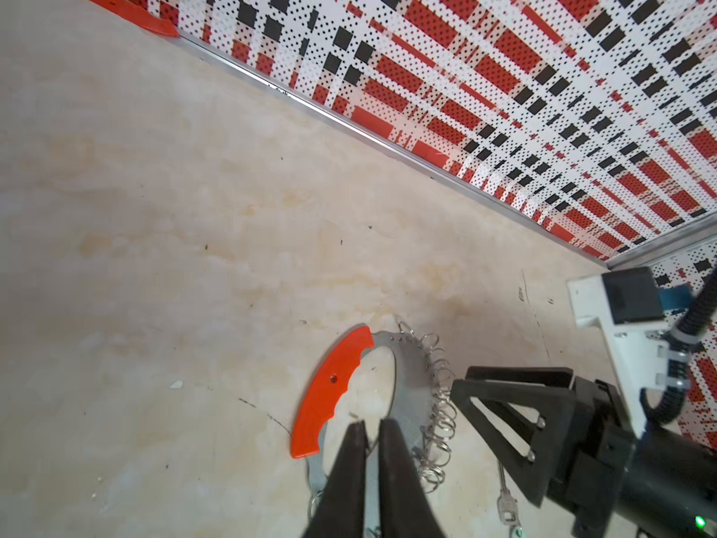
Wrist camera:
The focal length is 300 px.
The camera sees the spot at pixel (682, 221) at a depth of 59 centimeters.
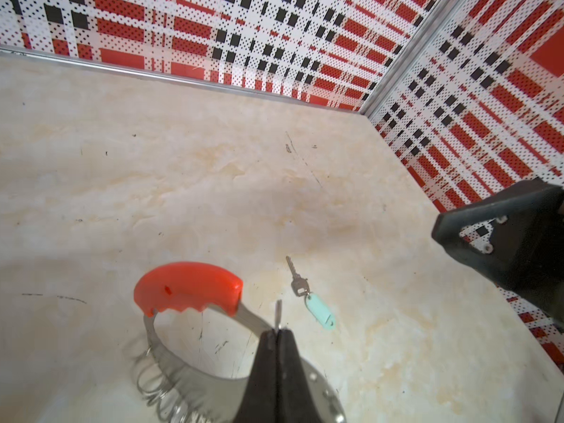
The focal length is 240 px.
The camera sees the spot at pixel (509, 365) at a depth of 41 centimeters.
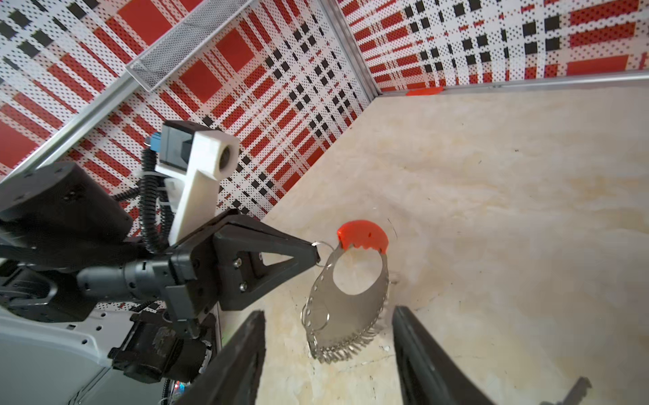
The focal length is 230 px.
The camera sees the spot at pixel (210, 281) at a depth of 17 centimeters.
